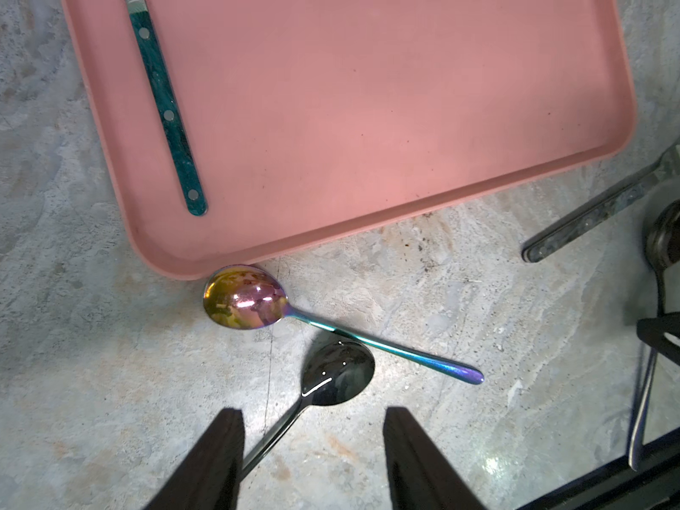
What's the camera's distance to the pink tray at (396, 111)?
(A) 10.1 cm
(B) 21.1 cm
B
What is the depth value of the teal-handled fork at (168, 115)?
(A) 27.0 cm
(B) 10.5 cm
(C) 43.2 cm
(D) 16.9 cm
D
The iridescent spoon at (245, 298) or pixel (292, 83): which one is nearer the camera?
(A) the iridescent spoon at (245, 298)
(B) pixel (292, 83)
A
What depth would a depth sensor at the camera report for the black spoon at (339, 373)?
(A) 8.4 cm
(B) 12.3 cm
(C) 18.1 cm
C
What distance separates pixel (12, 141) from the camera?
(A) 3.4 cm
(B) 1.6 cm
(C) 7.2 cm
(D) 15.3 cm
D
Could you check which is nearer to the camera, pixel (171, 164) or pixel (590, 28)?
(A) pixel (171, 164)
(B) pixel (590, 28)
A
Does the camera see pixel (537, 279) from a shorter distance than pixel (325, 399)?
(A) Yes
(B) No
B
